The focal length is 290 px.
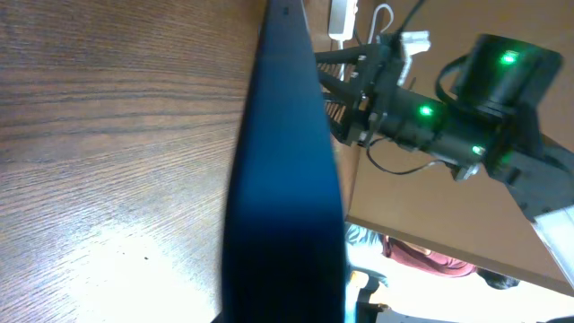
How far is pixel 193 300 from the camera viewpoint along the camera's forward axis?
0.875 ft

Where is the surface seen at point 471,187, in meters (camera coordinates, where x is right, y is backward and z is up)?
(0.522, -0.822, -0.073)

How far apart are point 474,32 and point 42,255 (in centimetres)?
95.3

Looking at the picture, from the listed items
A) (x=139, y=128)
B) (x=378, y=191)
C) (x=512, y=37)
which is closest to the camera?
(x=139, y=128)

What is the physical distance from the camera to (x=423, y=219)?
91.2 cm

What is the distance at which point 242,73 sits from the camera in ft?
0.871

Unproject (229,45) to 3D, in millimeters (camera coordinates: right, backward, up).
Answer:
(-48, -241, 97)

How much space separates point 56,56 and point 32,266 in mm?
101

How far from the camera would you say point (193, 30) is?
202mm

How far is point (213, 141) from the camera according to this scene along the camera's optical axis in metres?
0.247

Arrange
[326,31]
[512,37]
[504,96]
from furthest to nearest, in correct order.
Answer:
[512,37], [326,31], [504,96]

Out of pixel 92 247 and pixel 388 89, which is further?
pixel 388 89

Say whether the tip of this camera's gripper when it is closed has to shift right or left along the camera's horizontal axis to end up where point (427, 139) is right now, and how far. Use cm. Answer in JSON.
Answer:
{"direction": "right", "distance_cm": 14.4}

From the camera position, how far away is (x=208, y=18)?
0.700ft

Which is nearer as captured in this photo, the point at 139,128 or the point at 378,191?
the point at 139,128

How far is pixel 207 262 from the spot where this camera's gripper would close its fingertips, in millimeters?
204

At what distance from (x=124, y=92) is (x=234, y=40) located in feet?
0.370

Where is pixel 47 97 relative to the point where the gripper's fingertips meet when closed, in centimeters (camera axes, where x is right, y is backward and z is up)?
(-10.9, -3.7, 6.3)

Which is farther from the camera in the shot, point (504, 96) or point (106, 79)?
point (504, 96)

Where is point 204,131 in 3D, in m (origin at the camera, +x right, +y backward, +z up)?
(-0.067, -0.235, 0.025)

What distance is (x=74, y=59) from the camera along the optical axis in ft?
0.457

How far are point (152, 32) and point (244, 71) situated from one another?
10.3cm

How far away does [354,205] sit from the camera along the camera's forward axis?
1.005m

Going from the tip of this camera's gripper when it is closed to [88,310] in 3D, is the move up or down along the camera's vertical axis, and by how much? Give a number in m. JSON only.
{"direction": "down", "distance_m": 0.055}

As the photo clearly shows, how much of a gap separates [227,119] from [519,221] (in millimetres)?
898

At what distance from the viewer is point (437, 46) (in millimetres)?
796

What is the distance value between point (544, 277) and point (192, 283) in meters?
0.987
